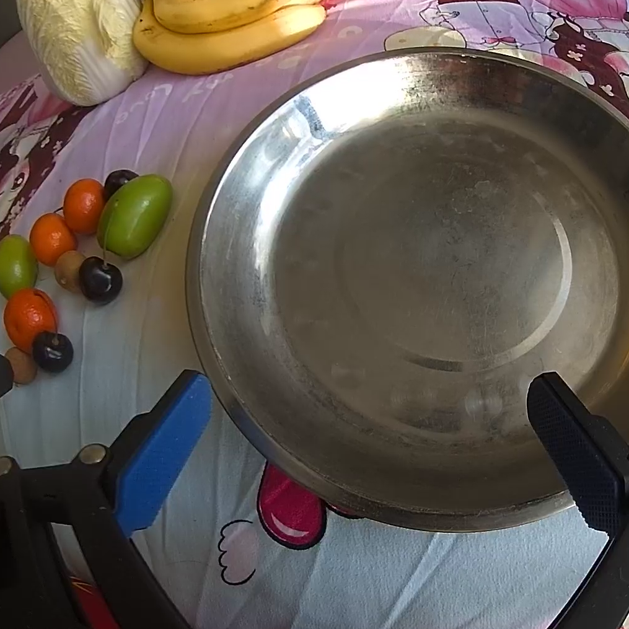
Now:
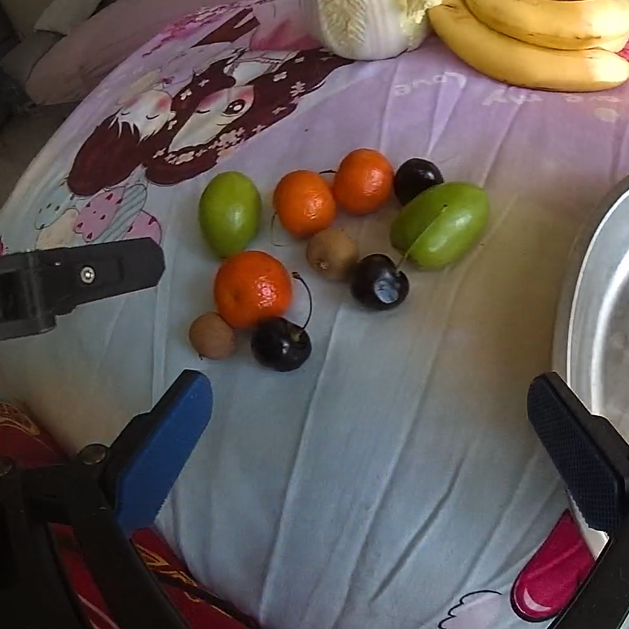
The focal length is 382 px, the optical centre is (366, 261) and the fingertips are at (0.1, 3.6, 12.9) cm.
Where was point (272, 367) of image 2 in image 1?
[54, 372]
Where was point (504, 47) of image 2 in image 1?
[195, 44]
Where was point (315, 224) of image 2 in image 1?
[55, 252]
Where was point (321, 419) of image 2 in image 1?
[87, 401]
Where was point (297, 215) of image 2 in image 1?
[44, 250]
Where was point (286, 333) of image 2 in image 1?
[48, 342]
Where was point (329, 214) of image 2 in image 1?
[66, 241]
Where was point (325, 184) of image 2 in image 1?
[59, 219]
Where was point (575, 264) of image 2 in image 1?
[207, 206]
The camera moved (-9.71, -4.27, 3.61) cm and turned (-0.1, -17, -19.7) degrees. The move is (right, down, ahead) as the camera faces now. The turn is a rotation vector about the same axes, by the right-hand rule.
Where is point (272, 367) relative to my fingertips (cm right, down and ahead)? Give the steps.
Same point in image 1: (54, 372)
Lens distortion: too large to triangulate
Depth ≈ 16.9 cm
Right of the camera ≈ -4.4 cm
Down from the camera ≈ 4.9 cm
From the fingertips = (right, down, depth) - fingertips = (-4.4, 4.9, 16.9) - (0.1, 3.6, 12.9) = (-4.5, 1.3, 4.0) cm
Between the fingers? no
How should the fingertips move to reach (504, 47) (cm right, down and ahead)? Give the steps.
Same point in image 1: (195, 44)
Lens distortion: too large to triangulate
Depth ≈ 23.5 cm
Right of the camera ≈ 10.2 cm
Down from the camera ≈ -15.8 cm
From the fingertips = (right, down, depth) - fingertips = (10.2, -15.8, 23.5) - (0.1, 3.6, 12.9) = (10.1, -19.4, 10.6) cm
Between the fingers? no
